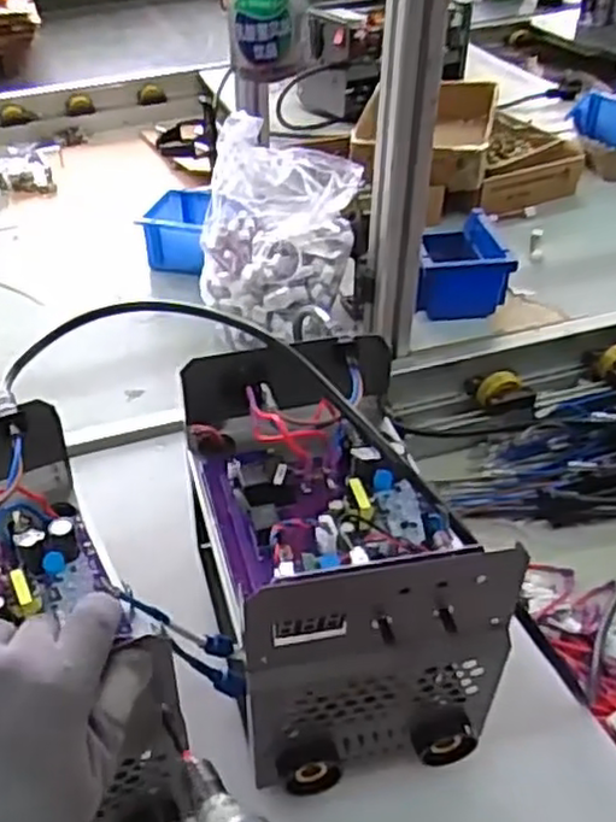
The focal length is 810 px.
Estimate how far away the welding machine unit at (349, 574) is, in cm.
52.7
